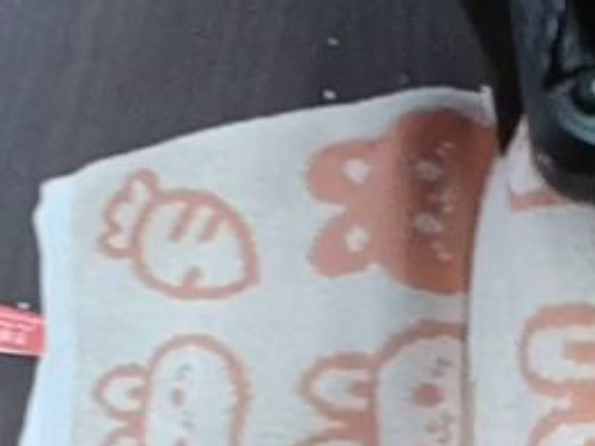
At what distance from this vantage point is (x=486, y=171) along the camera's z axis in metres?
0.190

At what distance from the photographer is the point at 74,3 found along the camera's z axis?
373mm

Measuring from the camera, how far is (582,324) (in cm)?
14.1

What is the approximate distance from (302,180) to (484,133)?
53 millimetres

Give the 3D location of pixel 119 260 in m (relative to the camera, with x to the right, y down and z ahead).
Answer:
(-0.058, 0.011, 0.246)

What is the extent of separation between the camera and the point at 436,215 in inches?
7.58

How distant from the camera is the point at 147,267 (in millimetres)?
240

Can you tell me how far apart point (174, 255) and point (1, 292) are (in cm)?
12.1

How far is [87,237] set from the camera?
0.256 meters

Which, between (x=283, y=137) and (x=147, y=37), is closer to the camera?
(x=283, y=137)

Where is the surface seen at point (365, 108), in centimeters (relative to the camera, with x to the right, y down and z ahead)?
(1.9, -3.3, 21.8)

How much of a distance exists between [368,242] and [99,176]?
0.361 feet

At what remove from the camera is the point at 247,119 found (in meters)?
0.264

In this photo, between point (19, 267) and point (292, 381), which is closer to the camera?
point (292, 381)

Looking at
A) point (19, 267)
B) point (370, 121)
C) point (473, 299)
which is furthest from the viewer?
point (19, 267)

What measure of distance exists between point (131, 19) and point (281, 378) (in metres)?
0.201

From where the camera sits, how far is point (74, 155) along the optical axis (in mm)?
318

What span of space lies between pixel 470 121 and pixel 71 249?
14.2 cm

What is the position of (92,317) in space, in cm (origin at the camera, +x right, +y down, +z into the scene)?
(-6.8, 3.0, 24.7)

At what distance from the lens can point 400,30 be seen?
242mm

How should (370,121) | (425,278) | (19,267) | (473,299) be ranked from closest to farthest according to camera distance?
1. (473,299)
2. (425,278)
3. (370,121)
4. (19,267)

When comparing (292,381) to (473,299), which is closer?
(473,299)

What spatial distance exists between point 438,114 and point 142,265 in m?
0.103
